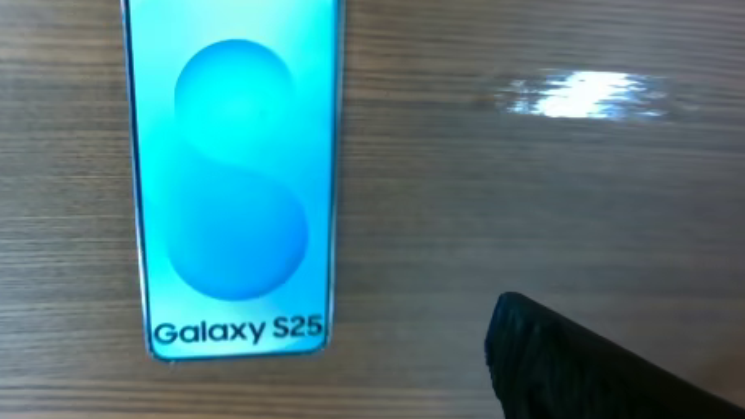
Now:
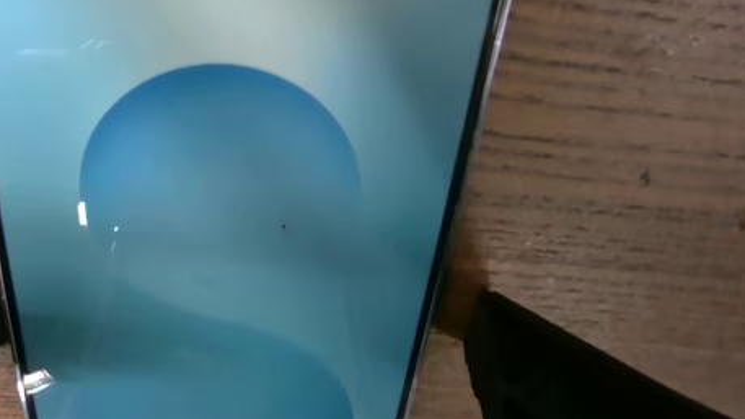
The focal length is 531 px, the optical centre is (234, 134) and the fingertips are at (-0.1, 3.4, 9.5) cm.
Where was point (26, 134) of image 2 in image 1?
[154, 79]
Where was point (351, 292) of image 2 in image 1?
[294, 148]
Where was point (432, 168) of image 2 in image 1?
[324, 82]
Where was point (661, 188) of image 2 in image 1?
[433, 92]
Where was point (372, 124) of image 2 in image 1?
[297, 62]
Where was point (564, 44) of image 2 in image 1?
[374, 28]
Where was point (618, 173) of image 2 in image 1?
[412, 86]
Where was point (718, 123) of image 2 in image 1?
[448, 59]
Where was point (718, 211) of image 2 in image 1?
[461, 102]
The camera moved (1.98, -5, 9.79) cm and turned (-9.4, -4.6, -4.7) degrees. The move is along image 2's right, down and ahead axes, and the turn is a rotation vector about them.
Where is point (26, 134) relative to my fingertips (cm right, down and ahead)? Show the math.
Match in image 1: (154, 79)
Lens distortion: small
Without the rotation = (154, 79) rotated by (9.4, 4.6, 4.7) degrees = (204, -15)
Shift in x = 204 - 26 = 178 px
Pixels from centre = 204 - 234 = -30 px
Depth = (focal length * move right - pixels from centre * move ahead) / shift = (531 * 1.98 - (-30) * 9.79) / 178 = (1051.38 - (-293.7)) / 178 = 1345.08 / 178 = 7.6 cm
Right of the camera = (x - centre x) * depth / focal length = (26 - 234) * 7.6 / 531 = -3.0 cm
Down from the camera = (y - centre y) * depth / focal length = (134 - 134) * 7.6 / 531 = 0.0 cm
Offset = (right, down, depth) - fingertips = (-3.0, 0.0, 7.6) - (-0.1, 3.4, 9.5) = (-2.9, -3.4, -1.9) cm
If I closed now, would that point be between the fingertips? no
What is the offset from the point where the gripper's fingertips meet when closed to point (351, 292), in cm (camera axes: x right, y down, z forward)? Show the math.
Match in image 1: (294, 148)
Lens distortion: small
Without the rotation = (294, 148) rotated by (9.4, 4.6, 4.7) degrees = (341, 67)
Shift in y = 67 - 292 = -225 px
Pixels from centre = 67 - 134 = -67 px
Depth = (focal length * move down - pixels from centre * move ahead) / shift = (531 * (-5) - (-67) * 9.79) / (-225) = (-2655 - (-655.93)) / (-225) = -1999.07 / (-225) = 8.9 cm
Right of the camera = (x - centre x) * depth / focal length = (351 - 234) * 8.9 / 531 = 2.0 cm
Down from the camera = (y - centre y) * depth / focal length = (292 - 134) * 8.9 / 531 = 2.6 cm
Offset = (right, down, depth) - fingertips = (2.0, 2.6, 8.9) - (-0.1, 3.4, 9.5) = (2.1, -0.8, -0.6) cm
If I closed now, would that point be between the fingertips? maybe
